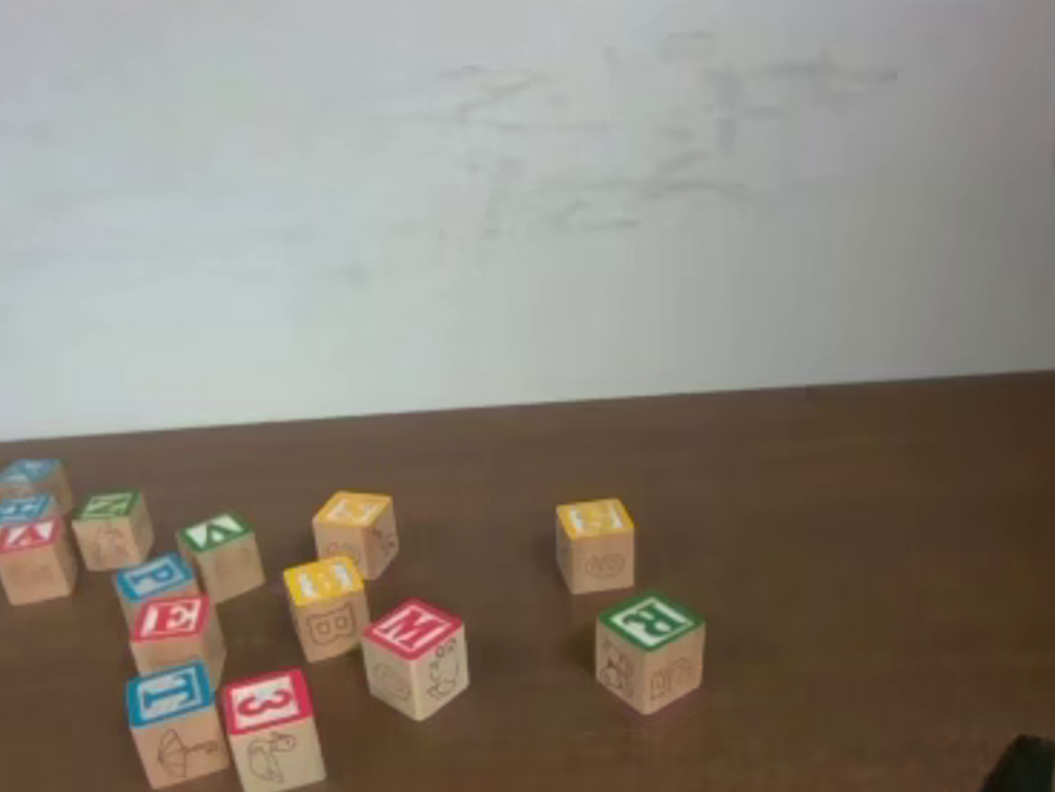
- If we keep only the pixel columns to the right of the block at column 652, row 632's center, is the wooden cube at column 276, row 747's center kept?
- No
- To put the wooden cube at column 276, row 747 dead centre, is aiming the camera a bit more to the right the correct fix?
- No
